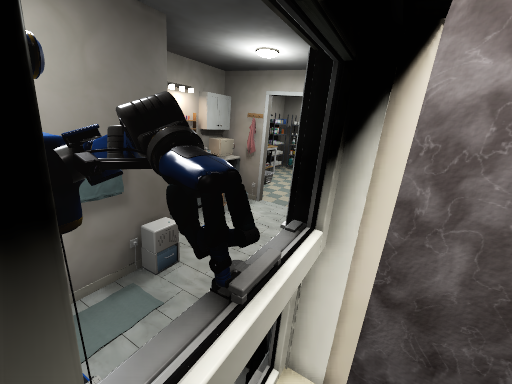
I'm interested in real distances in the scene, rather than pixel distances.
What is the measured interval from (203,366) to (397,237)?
103.7cm

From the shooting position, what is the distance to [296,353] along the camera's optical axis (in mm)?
503

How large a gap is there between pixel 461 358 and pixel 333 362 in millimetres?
891

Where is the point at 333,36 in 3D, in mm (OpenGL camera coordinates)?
(73, 146, -226)

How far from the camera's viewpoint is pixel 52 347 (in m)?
0.066

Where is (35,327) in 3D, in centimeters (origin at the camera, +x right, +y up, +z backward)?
(-5.6, -3.5, -6.2)

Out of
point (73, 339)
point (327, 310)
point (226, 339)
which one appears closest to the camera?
point (73, 339)

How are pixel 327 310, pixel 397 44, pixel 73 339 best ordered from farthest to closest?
1. pixel 327 310
2. pixel 397 44
3. pixel 73 339

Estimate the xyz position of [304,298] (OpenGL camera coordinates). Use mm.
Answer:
(93, -205, -464)

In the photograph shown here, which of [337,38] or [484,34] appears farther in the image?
[484,34]

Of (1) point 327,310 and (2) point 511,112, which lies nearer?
(1) point 327,310

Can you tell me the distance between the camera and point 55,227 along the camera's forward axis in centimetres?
6.1

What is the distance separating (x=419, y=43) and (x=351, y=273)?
35.1cm

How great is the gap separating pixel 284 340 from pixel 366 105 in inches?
17.21

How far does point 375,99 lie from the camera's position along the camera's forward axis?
0.337 metres

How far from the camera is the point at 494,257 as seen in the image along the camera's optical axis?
0.846 m

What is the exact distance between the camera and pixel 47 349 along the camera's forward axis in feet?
0.215

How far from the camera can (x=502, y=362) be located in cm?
89.9

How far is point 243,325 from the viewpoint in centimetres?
19.1

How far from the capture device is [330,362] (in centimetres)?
47.8

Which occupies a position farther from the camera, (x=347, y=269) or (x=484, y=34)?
(x=484, y=34)

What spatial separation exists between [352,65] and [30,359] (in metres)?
0.365

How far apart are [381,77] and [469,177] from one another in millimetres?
768
